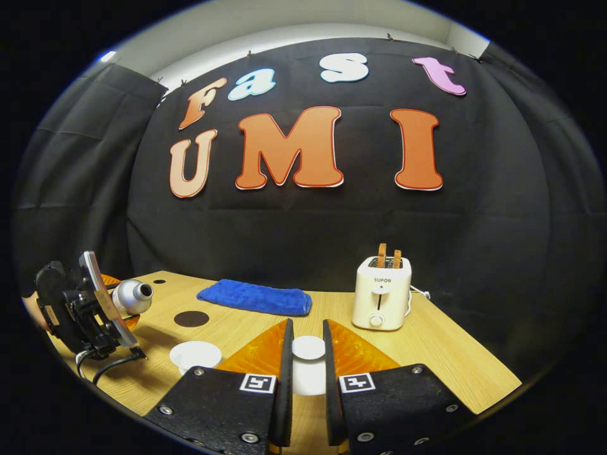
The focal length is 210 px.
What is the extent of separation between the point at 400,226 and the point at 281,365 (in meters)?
0.51

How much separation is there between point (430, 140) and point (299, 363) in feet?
2.00

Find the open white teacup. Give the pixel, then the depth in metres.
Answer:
[195, 355], 0.195 metres

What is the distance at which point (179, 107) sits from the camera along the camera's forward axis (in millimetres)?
743

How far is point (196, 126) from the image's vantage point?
0.69 meters

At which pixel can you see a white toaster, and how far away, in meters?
(381, 292), 0.336 meters

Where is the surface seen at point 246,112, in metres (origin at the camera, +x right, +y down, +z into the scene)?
(-0.209, -0.482, 0.612)

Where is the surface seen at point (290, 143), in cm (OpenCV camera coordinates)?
(-4.0, -28.7, 56.2)

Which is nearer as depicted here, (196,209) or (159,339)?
(159,339)

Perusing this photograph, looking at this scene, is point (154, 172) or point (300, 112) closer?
point (300, 112)

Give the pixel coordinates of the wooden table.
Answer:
(455, 366)

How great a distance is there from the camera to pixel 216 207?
666mm

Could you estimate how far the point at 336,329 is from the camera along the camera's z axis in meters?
0.13

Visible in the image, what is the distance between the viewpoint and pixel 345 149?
0.52 m

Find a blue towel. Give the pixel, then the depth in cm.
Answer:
[255,298], 53.5 cm

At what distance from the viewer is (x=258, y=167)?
604mm

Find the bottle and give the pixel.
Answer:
[131,296]

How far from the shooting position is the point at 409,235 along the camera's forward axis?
501 millimetres

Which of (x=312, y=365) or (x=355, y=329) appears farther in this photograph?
(x=355, y=329)

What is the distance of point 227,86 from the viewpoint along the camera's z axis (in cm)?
65.5

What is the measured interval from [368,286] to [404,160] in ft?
1.24

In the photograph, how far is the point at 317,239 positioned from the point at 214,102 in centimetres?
80.9

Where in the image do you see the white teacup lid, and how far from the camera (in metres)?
(308, 349), 0.105 metres
